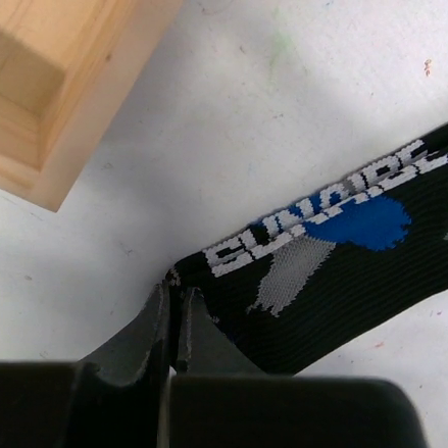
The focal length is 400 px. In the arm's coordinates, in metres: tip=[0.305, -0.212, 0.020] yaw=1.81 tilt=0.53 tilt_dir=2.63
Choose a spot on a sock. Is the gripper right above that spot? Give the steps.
Sock: at (436, 227)
Where the gripper would land: (174, 282)
Gap right in the picture ≈ 0.115 m
Gap up in the picture ≈ 0.012 m
Picture right, in the arm's axes = (cos(yaw), sin(yaw)) = (cos(1.81), sin(1.81)) = (-0.237, 0.972)
Picture up, in the arm's axes = (-sin(yaw), cos(yaw)) = (-0.972, -0.237)
Move = gap right × picture right + gap up × picture up = 0.115 × (-0.237, 0.972) + 0.012 × (-0.972, -0.237) = (-0.039, 0.109) m
Target = tip + move = (0.305, -0.212) + (-0.039, 0.109) = (0.266, -0.103) m
Distance to move = √((-0.039)² + 0.109²) = 0.116 m
Lined up (within 0.02 m)? 0.116 ≥ 0.02, so no
